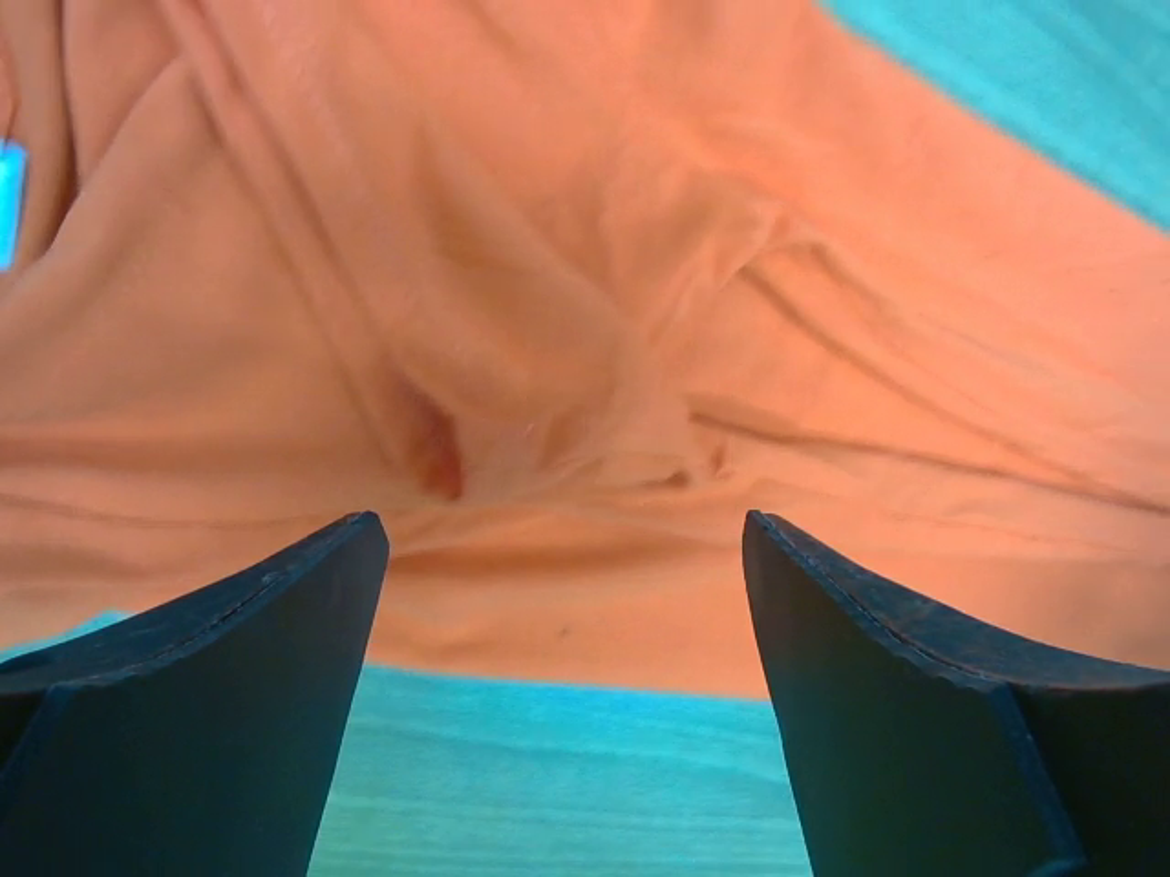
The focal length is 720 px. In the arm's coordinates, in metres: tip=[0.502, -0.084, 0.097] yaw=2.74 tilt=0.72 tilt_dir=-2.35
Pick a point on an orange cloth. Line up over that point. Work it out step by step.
Orange cloth: pixel (558, 284)
Where the gripper would land: (495, 449)
Gap right in the image ≈ 0.020 m
Gap up in the image ≈ 0.050 m
Image right, in the arm's axes = (cos(yaw), sin(yaw)) = (cos(2.74), sin(2.74)) = (-0.920, 0.391)
Image up, in the arm's axes = (-sin(yaw), cos(yaw)) = (-0.391, -0.920)
Move = gap right × image right + gap up × image up = 0.020 × (-0.920, 0.391) + 0.050 × (-0.391, -0.920) = (-0.038, -0.038) m
New position = tip + move = (0.502, -0.084) + (-0.038, -0.038) = (0.464, -0.122) m
Distance to move = √((-0.038)² + (-0.038)²) = 0.054 m
Already lined up (within 0.02 m)? 0.054 ≥ 0.02, so no
